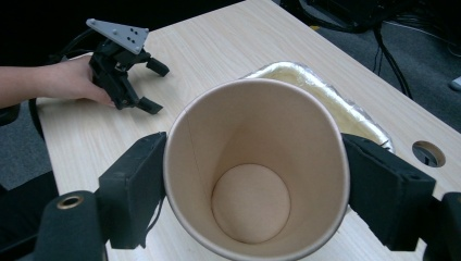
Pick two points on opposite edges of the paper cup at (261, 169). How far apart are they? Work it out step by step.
Actual span ≈ 6.6 cm
Endpoints: (164, 169), (347, 169)
Span in pixels = 347 - 164 = 183 px
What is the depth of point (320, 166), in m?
0.100
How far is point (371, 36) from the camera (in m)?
1.588
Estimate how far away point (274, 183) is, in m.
0.157
